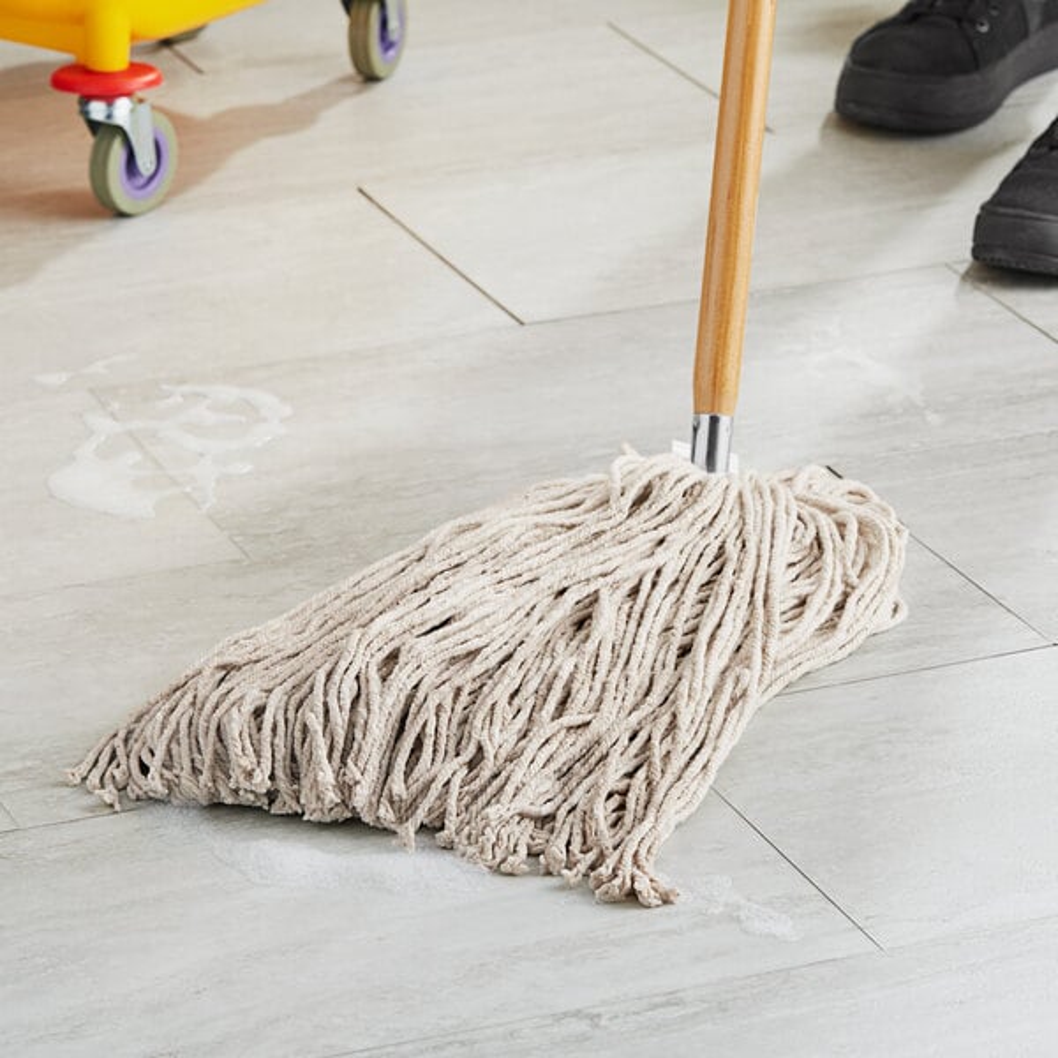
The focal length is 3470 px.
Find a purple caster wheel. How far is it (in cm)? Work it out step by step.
Position in the image: (126, 170)
Opposite edges: (103, 203), (171, 124)
Apparent size = sqrt((171 - 103)^2 + (203 - 124)^2) = 104 px
Real size ≈ 7.4 cm
Depth = focal length * real size / apparent size = 3470 * 7.4 / 104 = 246.9 cm
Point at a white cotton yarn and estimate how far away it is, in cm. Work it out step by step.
Position in the image: (536, 672)
Opposite edges: (99, 792), (903, 559)
Apparent size = sqrt((903 - 99)^2 + (792 - 559)^2) = 837 px
Real size ≈ 43.9 cm
Depth = focal length * real size / apparent size = 3470 * 43.9 / 837 = 182.0 cm
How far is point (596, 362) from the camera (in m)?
2.242
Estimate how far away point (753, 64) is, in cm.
193.8
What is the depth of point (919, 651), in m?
1.921
